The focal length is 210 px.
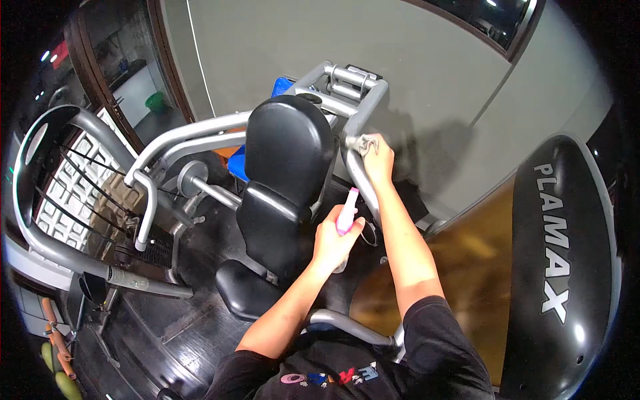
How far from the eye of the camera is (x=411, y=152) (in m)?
1.059

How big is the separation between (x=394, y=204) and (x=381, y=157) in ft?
0.367

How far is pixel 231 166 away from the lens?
1233 mm

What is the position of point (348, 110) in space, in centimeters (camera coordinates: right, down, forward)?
(9.5, -31.2, 58.3)

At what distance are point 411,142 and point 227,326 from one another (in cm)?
166.0

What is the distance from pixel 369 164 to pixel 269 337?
0.413 metres

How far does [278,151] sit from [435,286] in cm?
46.5

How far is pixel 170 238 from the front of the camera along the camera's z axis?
1205 mm

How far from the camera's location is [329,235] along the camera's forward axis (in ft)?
1.221

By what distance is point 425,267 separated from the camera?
0.323 metres

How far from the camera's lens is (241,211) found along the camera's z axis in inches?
29.02

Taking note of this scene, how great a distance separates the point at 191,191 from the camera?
121.5 centimetres

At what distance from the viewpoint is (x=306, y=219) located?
0.630m

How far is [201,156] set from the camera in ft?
6.094

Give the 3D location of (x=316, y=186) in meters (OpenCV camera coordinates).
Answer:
(-0.005, -0.062, 0.539)

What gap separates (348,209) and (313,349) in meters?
0.298

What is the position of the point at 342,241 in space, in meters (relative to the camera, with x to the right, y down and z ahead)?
(0.043, 0.057, 0.368)
